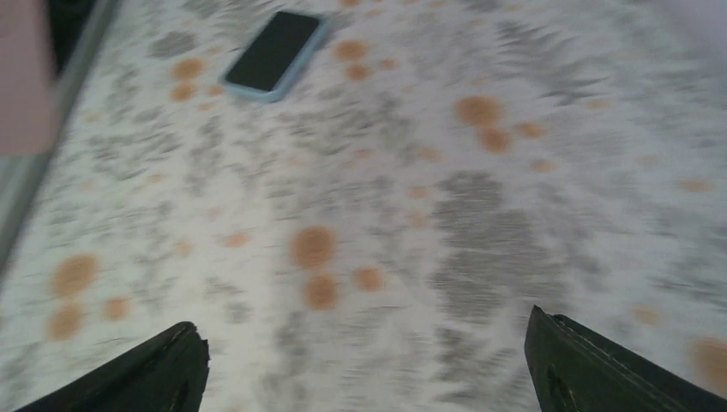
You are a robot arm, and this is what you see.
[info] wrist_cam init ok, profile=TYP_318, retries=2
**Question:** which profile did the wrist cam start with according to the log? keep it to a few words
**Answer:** profile TYP_318

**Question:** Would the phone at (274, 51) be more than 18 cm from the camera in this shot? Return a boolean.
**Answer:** True

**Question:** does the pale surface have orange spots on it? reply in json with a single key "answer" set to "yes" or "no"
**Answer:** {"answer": "yes"}

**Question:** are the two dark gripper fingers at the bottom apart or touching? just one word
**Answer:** apart

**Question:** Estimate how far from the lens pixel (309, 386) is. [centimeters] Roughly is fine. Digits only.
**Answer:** 26

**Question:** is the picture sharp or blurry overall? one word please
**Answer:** blurry

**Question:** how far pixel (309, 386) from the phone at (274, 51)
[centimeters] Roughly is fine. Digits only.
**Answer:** 36

